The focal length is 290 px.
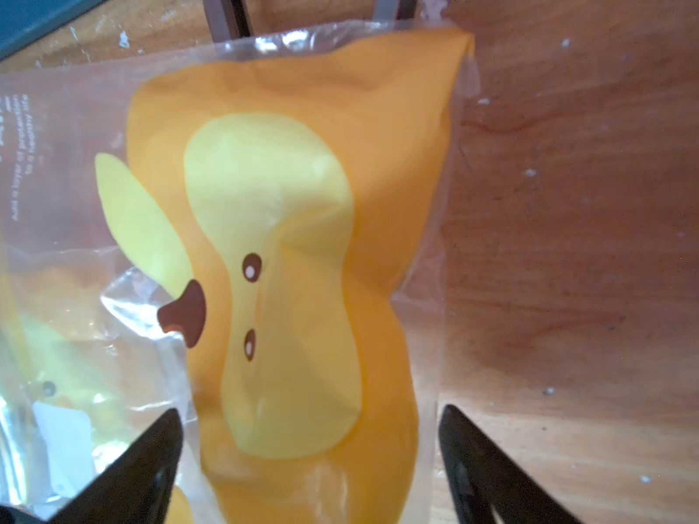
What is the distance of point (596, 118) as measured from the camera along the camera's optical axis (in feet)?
0.338

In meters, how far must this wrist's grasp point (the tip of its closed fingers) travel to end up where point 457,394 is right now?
0.064

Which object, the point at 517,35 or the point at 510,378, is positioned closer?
the point at 517,35

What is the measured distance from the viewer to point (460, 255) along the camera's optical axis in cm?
11.8

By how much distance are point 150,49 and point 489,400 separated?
0.687 feet

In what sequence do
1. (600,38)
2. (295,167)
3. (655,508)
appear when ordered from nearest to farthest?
(295,167)
(600,38)
(655,508)

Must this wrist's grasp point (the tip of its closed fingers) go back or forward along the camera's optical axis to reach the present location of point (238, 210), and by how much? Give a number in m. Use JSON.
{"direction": "back", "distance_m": 0.022}

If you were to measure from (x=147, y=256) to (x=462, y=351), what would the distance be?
0.401 ft

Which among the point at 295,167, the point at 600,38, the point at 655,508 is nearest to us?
the point at 295,167

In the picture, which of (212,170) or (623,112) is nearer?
(212,170)

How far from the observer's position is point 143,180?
3.24 inches

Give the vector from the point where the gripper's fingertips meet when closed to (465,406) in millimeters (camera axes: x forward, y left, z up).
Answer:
(33, -58, -6)

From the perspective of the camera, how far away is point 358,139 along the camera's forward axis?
69mm

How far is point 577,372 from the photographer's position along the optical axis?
118 millimetres

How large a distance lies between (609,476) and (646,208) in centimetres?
9.1

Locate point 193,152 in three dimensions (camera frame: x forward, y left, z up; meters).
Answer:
(0.074, 0.042, 0.028)

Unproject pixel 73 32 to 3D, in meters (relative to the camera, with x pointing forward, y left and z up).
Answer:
(0.133, 0.144, 0.112)

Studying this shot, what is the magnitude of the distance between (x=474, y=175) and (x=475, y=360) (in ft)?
0.219

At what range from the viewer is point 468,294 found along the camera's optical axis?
4.74 inches

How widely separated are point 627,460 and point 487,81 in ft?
0.443

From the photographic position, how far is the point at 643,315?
0.111m

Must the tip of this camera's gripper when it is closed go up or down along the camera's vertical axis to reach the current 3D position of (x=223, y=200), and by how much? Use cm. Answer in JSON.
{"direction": "up", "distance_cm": 6.4}

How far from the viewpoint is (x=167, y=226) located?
0.083 m

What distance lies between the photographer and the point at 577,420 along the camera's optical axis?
0.121 m

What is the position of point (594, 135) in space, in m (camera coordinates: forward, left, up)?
(0.104, -0.077, 0.038)

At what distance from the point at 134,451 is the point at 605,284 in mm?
151

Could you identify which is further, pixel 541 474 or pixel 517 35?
pixel 541 474
